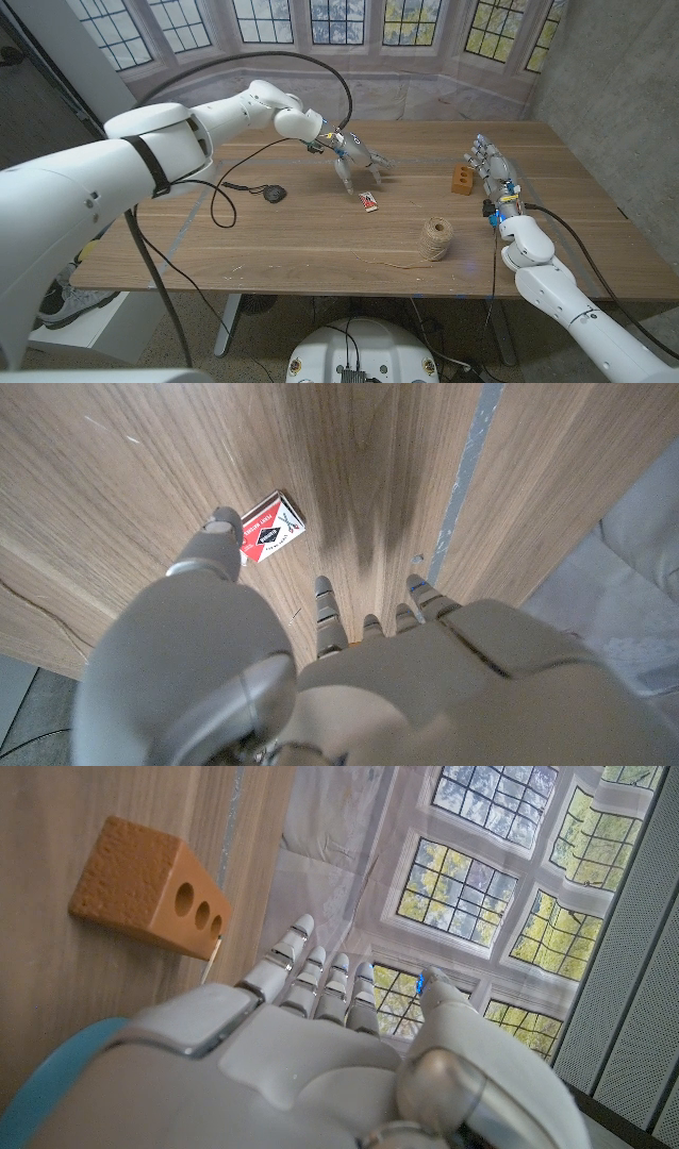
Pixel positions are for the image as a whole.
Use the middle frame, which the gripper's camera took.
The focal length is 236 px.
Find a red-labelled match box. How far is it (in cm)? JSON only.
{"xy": [272, 526], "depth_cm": 19.0}
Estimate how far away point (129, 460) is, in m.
0.145
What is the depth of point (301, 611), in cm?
30.7
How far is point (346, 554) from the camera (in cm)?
25.2
